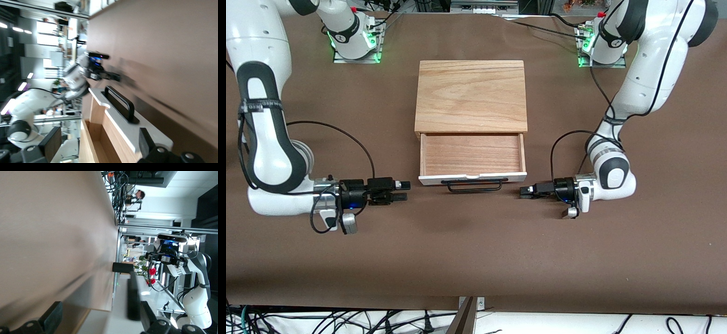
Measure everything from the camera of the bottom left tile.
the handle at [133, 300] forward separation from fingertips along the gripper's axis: 0.120 meters
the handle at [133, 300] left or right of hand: right
